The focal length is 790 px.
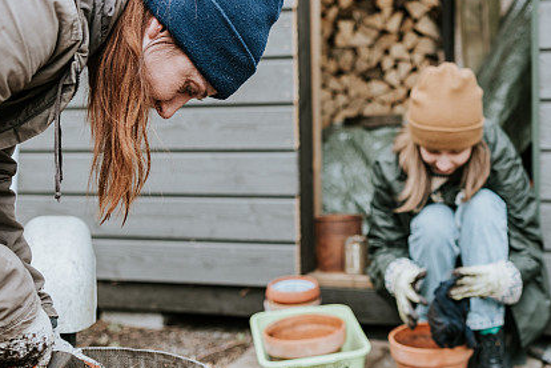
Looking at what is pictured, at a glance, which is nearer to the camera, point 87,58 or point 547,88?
point 87,58

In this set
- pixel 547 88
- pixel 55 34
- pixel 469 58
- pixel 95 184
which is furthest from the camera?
pixel 469 58

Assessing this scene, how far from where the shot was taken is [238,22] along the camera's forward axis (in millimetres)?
1360

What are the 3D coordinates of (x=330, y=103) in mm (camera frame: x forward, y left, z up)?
(4946, -347, 500)

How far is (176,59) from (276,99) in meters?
2.19

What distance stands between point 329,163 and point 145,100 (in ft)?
10.2

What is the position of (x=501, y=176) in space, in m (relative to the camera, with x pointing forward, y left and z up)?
(2.89, -0.84, 0.03)

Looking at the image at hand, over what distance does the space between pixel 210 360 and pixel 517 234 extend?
1.43 metres

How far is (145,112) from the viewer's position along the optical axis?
1389mm

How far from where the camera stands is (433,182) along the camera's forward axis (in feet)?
9.78

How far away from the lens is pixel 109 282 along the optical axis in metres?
3.97

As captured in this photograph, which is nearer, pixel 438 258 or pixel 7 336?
pixel 7 336

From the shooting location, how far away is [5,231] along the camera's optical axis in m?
1.68

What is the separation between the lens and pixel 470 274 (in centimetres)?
269

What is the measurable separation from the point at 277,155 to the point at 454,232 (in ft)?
3.31

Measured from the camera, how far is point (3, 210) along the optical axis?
1.68 meters

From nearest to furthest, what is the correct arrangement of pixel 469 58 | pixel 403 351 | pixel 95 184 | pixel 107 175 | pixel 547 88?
pixel 107 175 → pixel 403 351 → pixel 547 88 → pixel 95 184 → pixel 469 58

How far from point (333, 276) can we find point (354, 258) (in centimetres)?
13

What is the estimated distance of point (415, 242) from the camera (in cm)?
289

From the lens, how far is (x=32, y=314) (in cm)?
125

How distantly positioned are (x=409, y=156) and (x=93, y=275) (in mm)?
1338

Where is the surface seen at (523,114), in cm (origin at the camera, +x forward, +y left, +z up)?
(388, -125, 35)

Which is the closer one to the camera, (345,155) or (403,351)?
(403,351)
